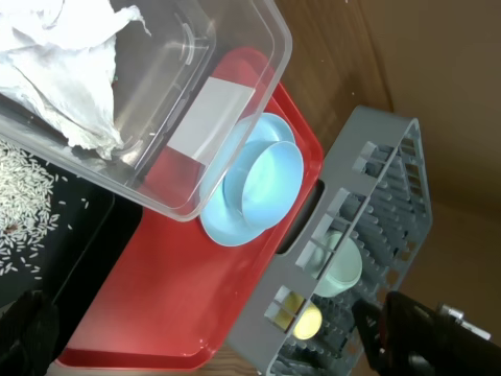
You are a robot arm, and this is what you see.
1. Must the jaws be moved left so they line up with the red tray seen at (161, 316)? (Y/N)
Y
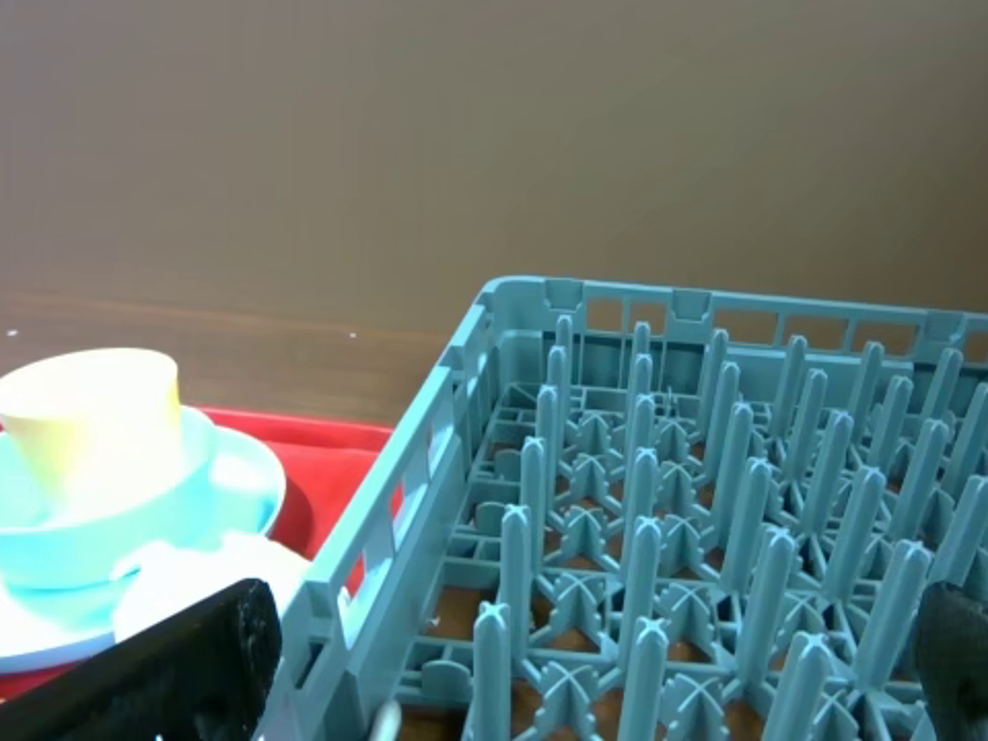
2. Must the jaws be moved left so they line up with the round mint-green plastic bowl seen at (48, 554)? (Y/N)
Y
